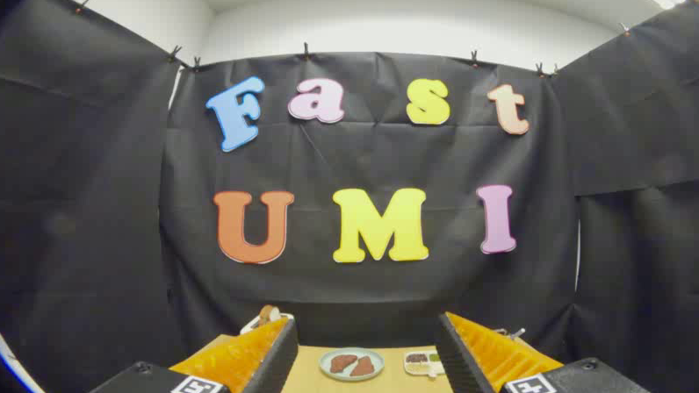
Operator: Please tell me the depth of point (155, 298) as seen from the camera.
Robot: About 34 inches.
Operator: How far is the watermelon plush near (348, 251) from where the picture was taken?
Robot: This photo doesn't show any watermelon plush.
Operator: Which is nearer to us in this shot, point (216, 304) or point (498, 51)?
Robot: Looks like point (216, 304).
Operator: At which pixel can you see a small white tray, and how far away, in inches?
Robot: (423, 362), 27 inches
